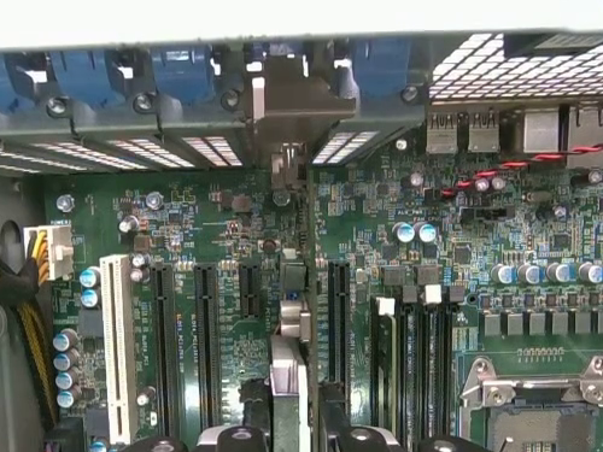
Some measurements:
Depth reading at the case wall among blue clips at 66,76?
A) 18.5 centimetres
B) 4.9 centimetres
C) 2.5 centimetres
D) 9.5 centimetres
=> D) 9.5 centimetres
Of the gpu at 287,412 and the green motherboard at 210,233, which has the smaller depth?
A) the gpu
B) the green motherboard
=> A) the gpu
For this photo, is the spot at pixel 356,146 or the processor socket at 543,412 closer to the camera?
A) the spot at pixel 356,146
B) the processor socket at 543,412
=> A) the spot at pixel 356,146
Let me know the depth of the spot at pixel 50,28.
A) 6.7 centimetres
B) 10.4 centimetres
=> A) 6.7 centimetres
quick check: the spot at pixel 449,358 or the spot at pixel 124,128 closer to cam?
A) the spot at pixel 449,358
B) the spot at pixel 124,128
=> B) the spot at pixel 124,128
